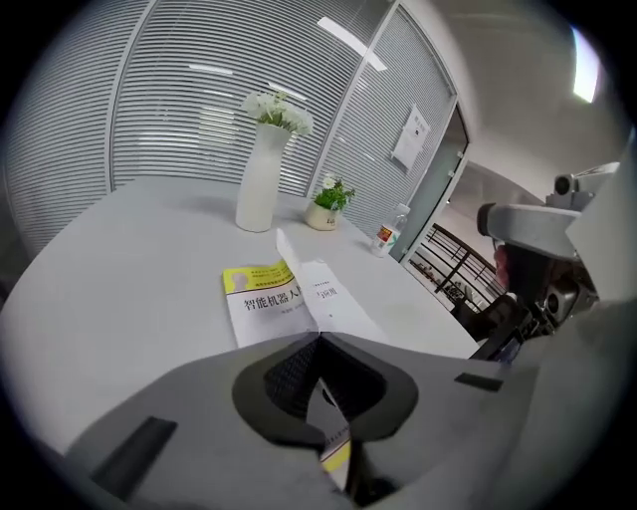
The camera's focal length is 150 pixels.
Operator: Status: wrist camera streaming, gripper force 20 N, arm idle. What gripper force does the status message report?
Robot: 20 N
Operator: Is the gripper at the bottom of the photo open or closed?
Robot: Closed
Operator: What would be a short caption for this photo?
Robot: Book and flowers on white table
Operator: Which is nearer in depth, the yellow-and-white paperback book at pixel (264, 305) or the point at (315, 186)? Reply in plain English.
Robot: It's the yellow-and-white paperback book at pixel (264, 305).
Operator: Could you work out the distance between the yellow-and-white paperback book at pixel (264, 305) and the point at (374, 268)? Reply in plain English.
Robot: That's roughly 13.4 inches.
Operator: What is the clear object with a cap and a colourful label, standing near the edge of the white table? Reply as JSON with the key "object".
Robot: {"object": "plastic bottle"}
Operator: How far does the point at (320, 139) lie from the point of view of this shot? Reply in plain English.
Robot: Roughly 29.0 inches from the viewpoint.
